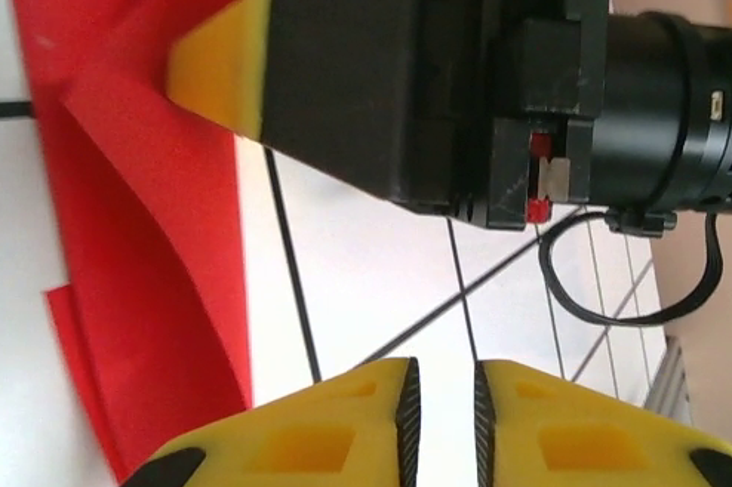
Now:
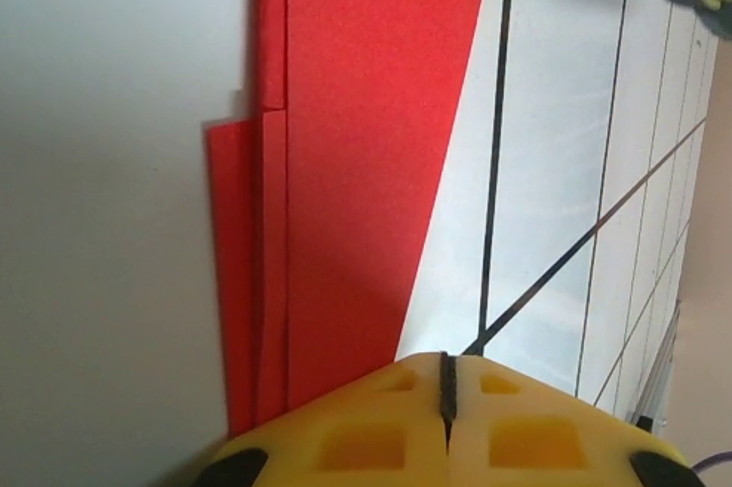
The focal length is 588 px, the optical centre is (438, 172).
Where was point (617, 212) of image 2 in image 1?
[494, 277]
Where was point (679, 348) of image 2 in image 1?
[692, 384]
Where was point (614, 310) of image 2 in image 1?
[530, 358]
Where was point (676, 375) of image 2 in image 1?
[697, 412]
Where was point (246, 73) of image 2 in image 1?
[65, 272]
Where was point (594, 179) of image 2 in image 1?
[442, 258]
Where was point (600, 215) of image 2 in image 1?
[466, 283]
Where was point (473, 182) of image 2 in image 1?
[275, 290]
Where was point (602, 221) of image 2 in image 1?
[471, 288]
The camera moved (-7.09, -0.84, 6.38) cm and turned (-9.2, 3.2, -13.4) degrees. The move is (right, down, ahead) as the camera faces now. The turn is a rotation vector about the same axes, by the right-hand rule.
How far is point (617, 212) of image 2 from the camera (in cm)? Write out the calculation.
Same point in image 1: (494, 277)
Lens distortion: small
Without the rotation = (494, 277) rotated by (9.2, -3.2, 13.4) degrees = (446, 188)
Shift in x = 446 - 617 = -171 px
Pixels from centre = 446 - 438 = 8 px
Depth = (focal length * move right - pixels from centre * move ahead) / shift = (588 * (-7.09) - 8 * 6.38) / (-171) = (-4168.92 - 51.04) / (-171) = -4219.96 / (-171) = 24.7 cm
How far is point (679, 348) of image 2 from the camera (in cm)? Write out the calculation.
Same point in image 1: (692, 384)
Lens distortion: small
Without the rotation = (692, 384) rotated by (9.2, -3.2, 13.4) degrees = (602, 325)
Shift in x = 602 - 679 = -77 px
Pixels from centre = 602 - 438 = 164 px
Depth = (focal length * move right - pixels from centre * move ahead) / shift = (588 * (-7.09) - 164 * 6.38) / (-77) = (-4168.92 - 1046.32) / (-77) = -5215.24 / (-77) = 67.7 cm
